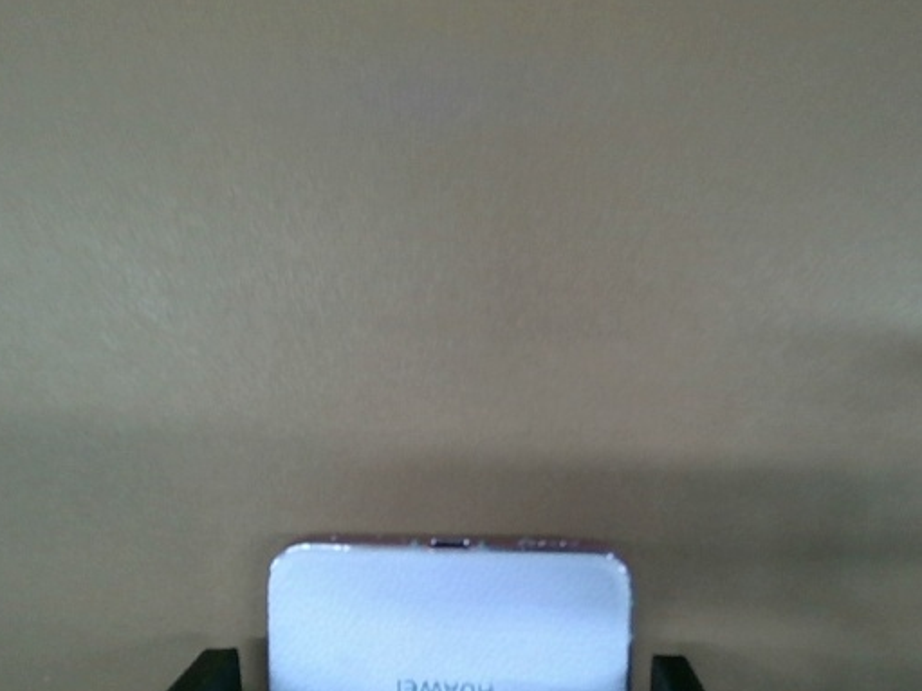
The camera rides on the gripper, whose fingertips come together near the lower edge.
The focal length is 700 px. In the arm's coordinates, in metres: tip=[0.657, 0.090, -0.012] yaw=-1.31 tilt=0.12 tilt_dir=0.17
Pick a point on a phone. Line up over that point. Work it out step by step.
Phone: at (444, 605)
Going straight down, the gripper lands at: (452, 671)
Offset right in the image ≈ 0.000 m
Offset up in the image ≈ 0.022 m
Image right, in the arm's axes = (cos(yaw), sin(yaw)) = (cos(-1.31), sin(-1.31)) = (0.258, -0.966)
Image up, in the arm's axes = (-sin(yaw), cos(yaw)) = (0.966, 0.258)
Move = offset right · image right + offset up · image up = 0.000 · (0.258, -0.966) + 0.022 · (0.966, 0.258) = (0.021, 0.006) m
Goal = tip + move = (0.657, 0.090) + (0.021, 0.006) = (0.678, 0.096) m
Length of the move = √(0.021² + 0.006²) = 0.022 m
Lined up to begin with (within 0.02 m)? 0.022 ≥ 0.02, so no
